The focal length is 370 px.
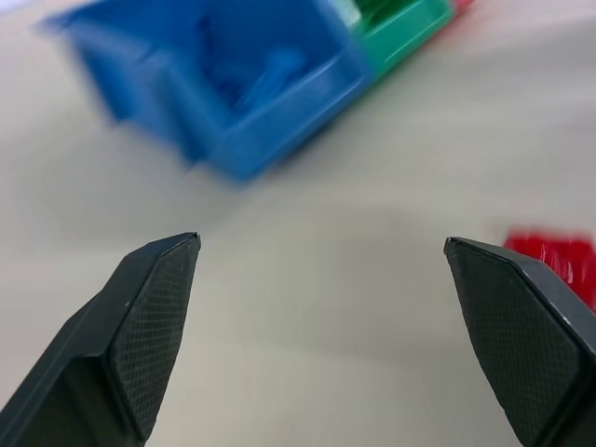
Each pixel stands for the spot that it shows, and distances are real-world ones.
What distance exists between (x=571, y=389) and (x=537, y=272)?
2.2 cm

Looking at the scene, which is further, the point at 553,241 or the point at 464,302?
the point at 553,241

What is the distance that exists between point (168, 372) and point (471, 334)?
69mm

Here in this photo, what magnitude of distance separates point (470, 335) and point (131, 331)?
7.4 centimetres

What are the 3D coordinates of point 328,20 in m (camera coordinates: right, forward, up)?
(0.018, 0.215, 0.121)

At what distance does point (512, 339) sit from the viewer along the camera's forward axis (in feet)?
0.233

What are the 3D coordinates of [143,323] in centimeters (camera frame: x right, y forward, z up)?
(-2.8, 6.6, -1.8)

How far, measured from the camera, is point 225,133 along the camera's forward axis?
0.183 meters

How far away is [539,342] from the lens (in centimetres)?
6.4

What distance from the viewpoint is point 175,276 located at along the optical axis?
8.2 cm

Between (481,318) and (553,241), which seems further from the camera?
(553,241)

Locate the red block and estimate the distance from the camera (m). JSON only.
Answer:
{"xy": [554, 258], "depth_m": 0.147}

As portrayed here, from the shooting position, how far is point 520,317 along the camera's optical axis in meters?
0.069

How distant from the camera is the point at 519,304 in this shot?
70mm

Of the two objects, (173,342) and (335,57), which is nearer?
(173,342)

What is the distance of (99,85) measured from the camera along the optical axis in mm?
259

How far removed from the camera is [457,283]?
96 millimetres

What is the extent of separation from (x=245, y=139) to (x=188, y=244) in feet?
0.356
